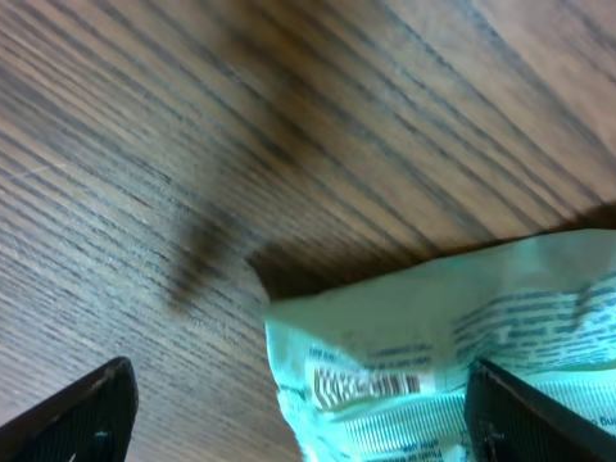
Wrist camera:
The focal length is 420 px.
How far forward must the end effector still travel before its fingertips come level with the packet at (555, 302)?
Estimated 0.7 centimeters.

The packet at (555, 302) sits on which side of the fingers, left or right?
Right, I think.

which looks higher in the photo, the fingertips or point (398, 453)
The fingertips are higher in the photo.

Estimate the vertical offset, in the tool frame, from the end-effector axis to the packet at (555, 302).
Target offset 1.7 centimeters up.

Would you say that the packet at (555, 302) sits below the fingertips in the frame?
No.

